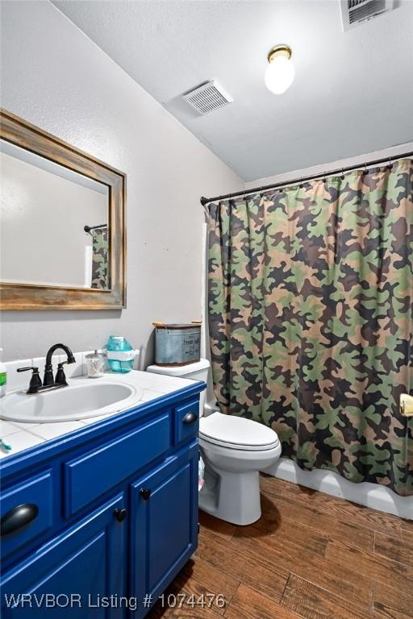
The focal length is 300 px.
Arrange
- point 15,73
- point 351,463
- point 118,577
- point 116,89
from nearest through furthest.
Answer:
point 118,577
point 15,73
point 116,89
point 351,463

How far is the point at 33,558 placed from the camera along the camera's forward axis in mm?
654

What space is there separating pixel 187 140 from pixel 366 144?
1272 mm

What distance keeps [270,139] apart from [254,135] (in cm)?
12

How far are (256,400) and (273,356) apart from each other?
36cm

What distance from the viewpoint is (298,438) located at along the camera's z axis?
1.91 meters

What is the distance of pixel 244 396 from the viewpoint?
2.13 metres

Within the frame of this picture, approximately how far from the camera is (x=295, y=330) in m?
1.97

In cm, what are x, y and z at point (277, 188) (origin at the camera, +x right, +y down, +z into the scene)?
(54, -92, 223)

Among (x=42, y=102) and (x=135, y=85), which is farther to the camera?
(x=135, y=85)

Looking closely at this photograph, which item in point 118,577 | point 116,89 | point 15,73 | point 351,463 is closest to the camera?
point 118,577

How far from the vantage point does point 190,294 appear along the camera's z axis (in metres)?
2.12

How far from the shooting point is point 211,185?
229 centimetres

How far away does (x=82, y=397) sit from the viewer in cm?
116

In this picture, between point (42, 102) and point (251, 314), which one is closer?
point (42, 102)

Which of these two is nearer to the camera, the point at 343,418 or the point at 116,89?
the point at 116,89

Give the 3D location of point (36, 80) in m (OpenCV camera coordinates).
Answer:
(-0.67, -0.91, 1.17)

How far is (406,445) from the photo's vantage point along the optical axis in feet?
5.30

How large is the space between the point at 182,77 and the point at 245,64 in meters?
0.34

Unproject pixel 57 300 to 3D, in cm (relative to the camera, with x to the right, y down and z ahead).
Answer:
(-62, -4, 123)

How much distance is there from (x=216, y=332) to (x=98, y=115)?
150 centimetres

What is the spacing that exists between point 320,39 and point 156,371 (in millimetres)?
1790

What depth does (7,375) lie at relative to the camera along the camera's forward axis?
1047mm
